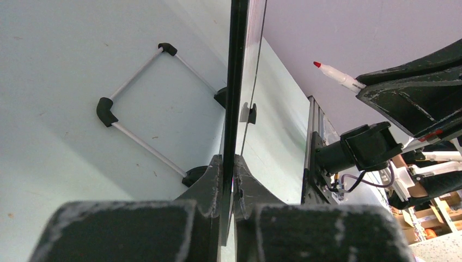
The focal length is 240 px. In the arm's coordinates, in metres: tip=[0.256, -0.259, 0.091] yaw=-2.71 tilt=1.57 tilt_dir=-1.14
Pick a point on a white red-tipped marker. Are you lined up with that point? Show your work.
White red-tipped marker: pixel (345, 80)
Going straight down, the gripper lands at: (153, 203)
Error right in the picture: about 0.082 m
Error up in the picture: about 0.094 m
Picture right, in the arm's axes = (cos(yaw), sin(yaw)) = (cos(-2.71), sin(-2.71)) = (-0.908, -0.418)
Picture up, in the arm's axes = (-sin(yaw), cos(yaw)) = (0.418, -0.908)
Move = error right * picture right + error up * picture up = 0.082 * (-0.908, -0.418) + 0.094 * (0.418, -0.908) = (-0.035, -0.120) m
Target = tip + move = (0.256, -0.259) + (-0.035, -0.120) = (0.221, -0.379) m
Length of the move = sqrt((-0.035)^2 + (-0.120)^2) = 0.125 m
Lined up (within 0.02 m)? 0.125 >= 0.02, so no
